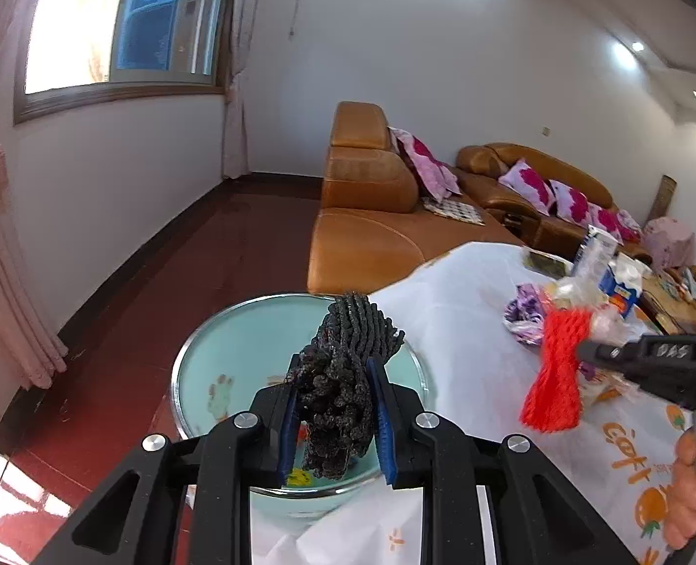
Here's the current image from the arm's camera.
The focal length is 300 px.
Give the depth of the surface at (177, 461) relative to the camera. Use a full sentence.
From the lens, the surface at (177, 461) is about 6.1 centimetres away.
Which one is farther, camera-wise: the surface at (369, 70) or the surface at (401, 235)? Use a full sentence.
Comparing the surface at (401, 235) and the surface at (369, 70), the more distant object is the surface at (369, 70).
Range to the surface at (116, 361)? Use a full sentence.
Judging by eye, the surface at (116, 361) is 83.3 centimetres from the camera.
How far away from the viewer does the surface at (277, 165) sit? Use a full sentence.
In this image, the depth of the surface at (277, 165) is roughly 254.5 centimetres.
